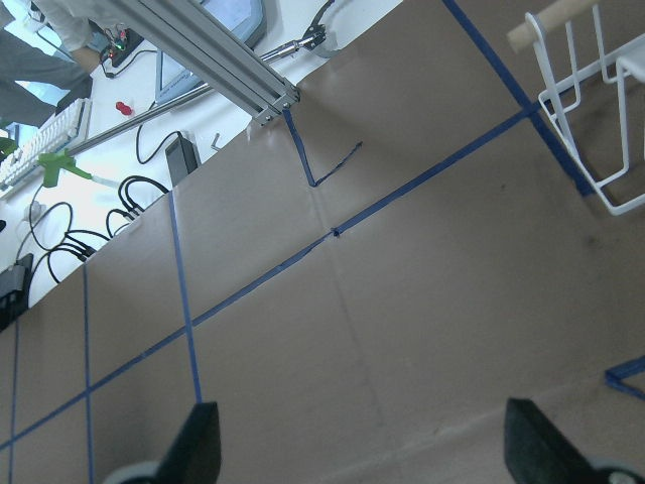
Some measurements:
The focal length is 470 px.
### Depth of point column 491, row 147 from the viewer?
454 mm.

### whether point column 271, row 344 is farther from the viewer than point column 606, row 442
Yes.

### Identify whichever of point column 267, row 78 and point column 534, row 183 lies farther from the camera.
Point column 267, row 78.

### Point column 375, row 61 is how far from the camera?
574 mm.

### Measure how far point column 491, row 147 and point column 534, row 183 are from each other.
58 mm.

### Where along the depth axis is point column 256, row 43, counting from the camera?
853 mm.

